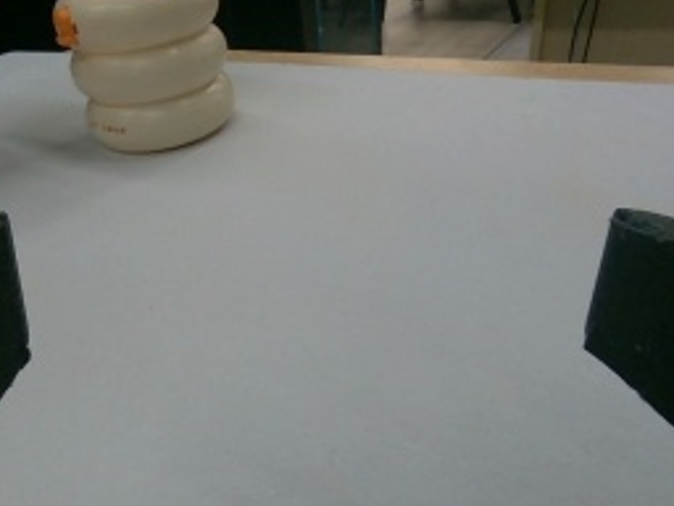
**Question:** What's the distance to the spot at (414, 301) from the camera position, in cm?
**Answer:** About 22.5 centimetres.

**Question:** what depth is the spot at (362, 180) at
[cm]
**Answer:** About 31.0 centimetres.

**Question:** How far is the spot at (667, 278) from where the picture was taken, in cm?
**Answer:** About 8.2 centimetres.

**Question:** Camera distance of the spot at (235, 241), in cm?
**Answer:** About 26.9 centimetres.

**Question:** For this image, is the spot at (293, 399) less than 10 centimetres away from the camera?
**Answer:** No.

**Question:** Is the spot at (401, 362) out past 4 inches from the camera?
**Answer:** Yes.

